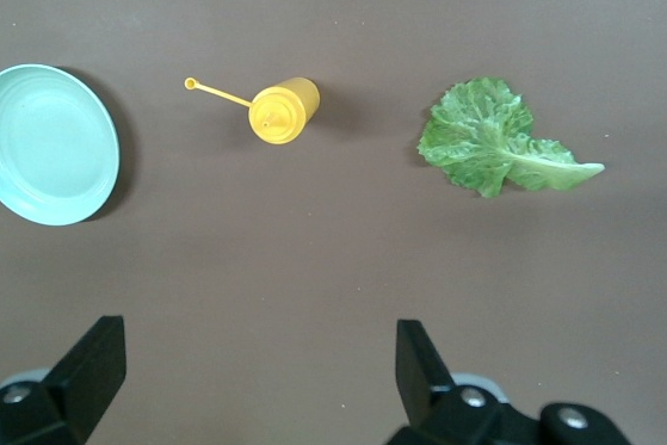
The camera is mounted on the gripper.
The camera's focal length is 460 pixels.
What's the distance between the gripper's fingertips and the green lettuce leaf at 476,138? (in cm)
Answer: Something like 38.2 cm.
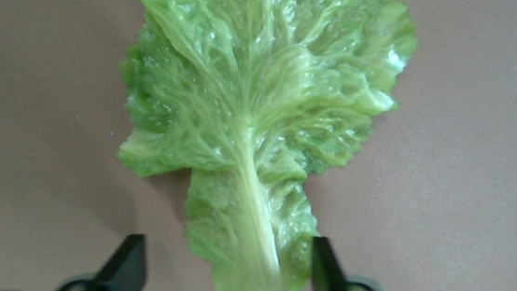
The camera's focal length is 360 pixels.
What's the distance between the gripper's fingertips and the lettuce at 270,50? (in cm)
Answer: Something like 9.2 cm.
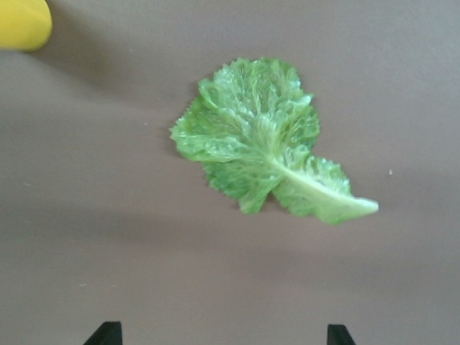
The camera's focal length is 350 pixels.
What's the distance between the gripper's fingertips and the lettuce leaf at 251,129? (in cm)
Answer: Something like 16.6 cm.
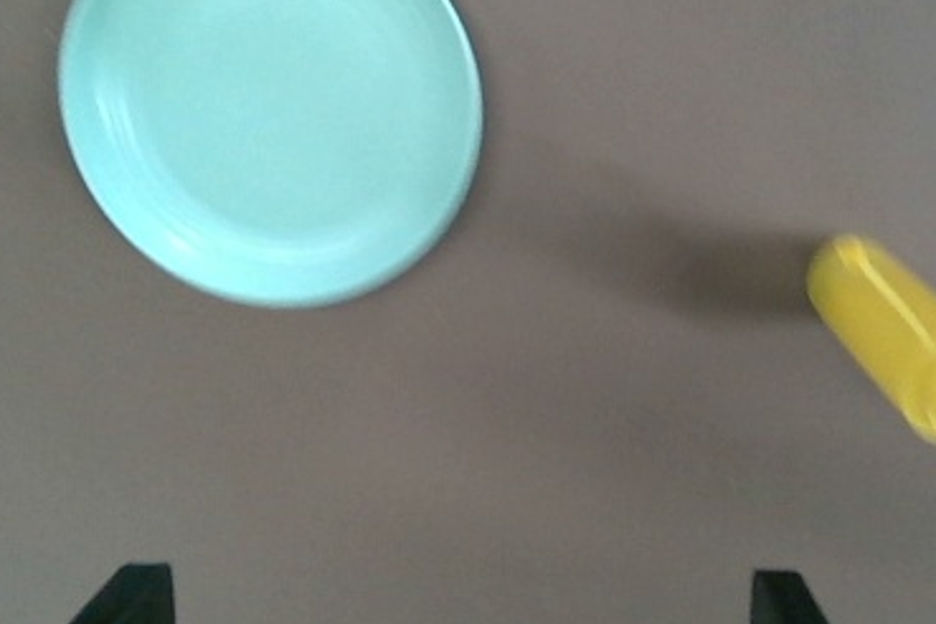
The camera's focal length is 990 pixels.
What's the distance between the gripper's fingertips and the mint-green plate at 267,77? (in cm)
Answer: Something like 37.0 cm.
